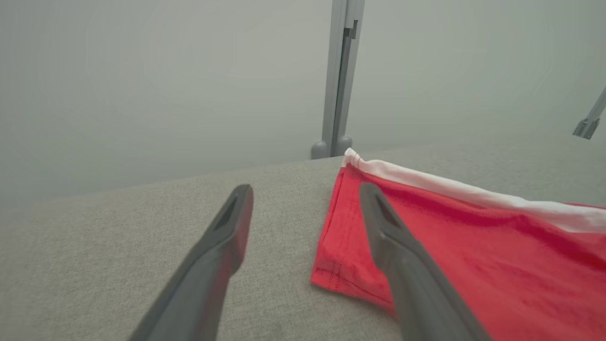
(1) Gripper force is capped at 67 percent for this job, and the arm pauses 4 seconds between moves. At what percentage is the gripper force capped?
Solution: The gripper force is capped at 67 percent.
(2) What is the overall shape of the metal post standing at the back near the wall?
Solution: long, straight and narrow
(3) Tell me: point [490, 306] or point [281, 270], which is nearer the camera? Answer in a sentence.
Solution: From the camera's viewpoint, the closer of point [490, 306] and point [281, 270] is point [490, 306].
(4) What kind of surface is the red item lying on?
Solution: a flat, grey-beige textured surface
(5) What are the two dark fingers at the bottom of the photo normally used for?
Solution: gripping and picking things up
